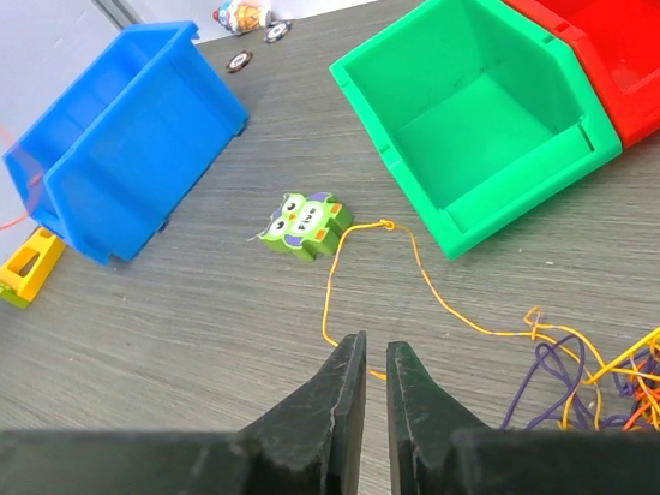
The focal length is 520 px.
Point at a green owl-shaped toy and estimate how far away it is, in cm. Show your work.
Pixel: (312, 219)
Edge pixels: (291, 252), (329, 195)
Span in the image = sqrt((329 - 291)^2 + (252 - 195)^2) = 69 px
Real span ≈ 5.5 cm
Depth = focal length * real span / span in the image = 520 * 5.5 / 69 = 41.4 cm
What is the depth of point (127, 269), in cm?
52.7
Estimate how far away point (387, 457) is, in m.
0.29
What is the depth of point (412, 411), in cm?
9.1
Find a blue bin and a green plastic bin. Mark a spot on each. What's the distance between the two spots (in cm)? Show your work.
Blue bin: at (129, 137), depth ≈ 48.7 cm
Green plastic bin: at (468, 90), depth ≈ 42.7 cm
Gap across the image ≈ 31.2 cm
Depth gap = 48.7 - 42.7 = 6.0 cm
Straight-line distance = sqrt(gap across the image^2 + depth gap^2) = sqrt(31.2^2 + 6.0^2) = 31.8 cm
